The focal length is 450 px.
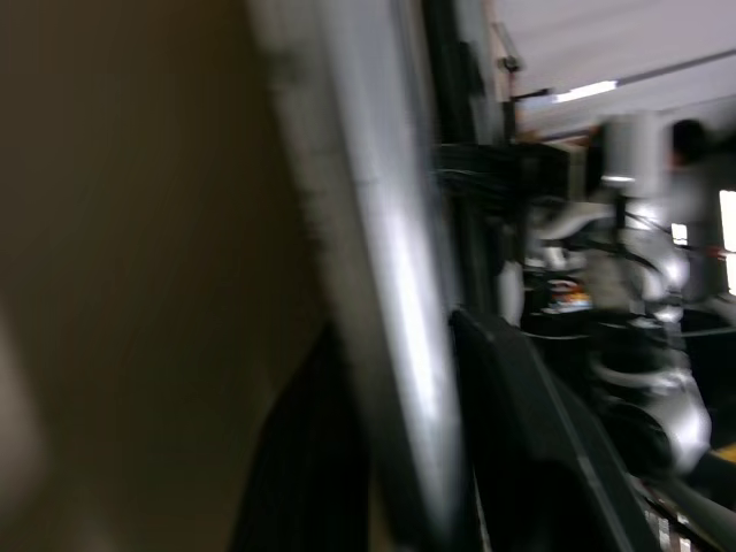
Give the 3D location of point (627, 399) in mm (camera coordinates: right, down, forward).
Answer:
(199, 96, 349)

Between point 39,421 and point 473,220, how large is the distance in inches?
11.58

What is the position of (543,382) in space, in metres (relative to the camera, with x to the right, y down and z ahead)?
(0.025, 0.015, 0.065)

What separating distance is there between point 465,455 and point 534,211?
0.271 m

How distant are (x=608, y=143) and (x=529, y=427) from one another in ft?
0.792

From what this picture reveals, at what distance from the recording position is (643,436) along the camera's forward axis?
1.138 feet

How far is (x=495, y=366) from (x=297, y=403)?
29 millimetres

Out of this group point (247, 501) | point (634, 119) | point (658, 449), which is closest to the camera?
point (247, 501)

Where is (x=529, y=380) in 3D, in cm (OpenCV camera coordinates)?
(2.3, 1.5, 6.5)

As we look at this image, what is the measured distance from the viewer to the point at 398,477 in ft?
0.207

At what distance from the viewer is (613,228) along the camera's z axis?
11.89 inches

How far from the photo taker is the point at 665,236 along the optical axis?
0.318 meters

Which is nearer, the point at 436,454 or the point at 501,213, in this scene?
the point at 436,454

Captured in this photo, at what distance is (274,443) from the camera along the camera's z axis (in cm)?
6.0

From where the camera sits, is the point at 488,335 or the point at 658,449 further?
the point at 658,449

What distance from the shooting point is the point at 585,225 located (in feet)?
0.991

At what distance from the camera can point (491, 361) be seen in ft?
0.221

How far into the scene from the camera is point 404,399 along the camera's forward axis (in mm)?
61

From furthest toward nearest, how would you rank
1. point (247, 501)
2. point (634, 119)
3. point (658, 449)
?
1. point (658, 449)
2. point (634, 119)
3. point (247, 501)

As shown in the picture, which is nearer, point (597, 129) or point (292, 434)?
point (292, 434)

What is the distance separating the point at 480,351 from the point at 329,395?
0.024m

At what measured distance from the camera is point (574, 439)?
60 mm
